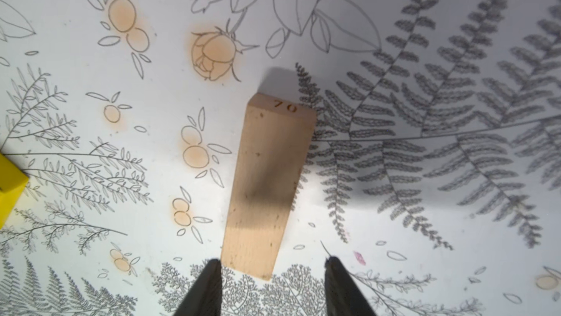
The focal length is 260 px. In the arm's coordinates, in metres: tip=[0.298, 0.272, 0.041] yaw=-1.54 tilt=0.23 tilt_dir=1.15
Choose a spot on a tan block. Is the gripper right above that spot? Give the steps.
Tan block: at (269, 184)
Where the gripper would land: (279, 240)
Gap right in the image ≈ -0.005 m
Gap up in the image ≈ 0.025 m
Image right, in the arm's axes = (cos(yaw), sin(yaw)) = (cos(-1.54), sin(-1.54)) = (0.031, -1.000)
Image up, in the arm's axes = (-sin(yaw), cos(yaw)) = (1.000, 0.031)
Move = gap right * image right + gap up * image up = -0.005 * (0.031, -1.000) + 0.025 * (1.000, 0.031) = (0.025, 0.006) m
Goal = tip + move = (0.298, 0.272) + (0.025, 0.006) = (0.323, 0.278) m
Length of the move = sqrt(0.025^2 + 0.006^2) = 0.026 m
Lined up (within 0.02 m)? 0.026 >= 0.02, so no
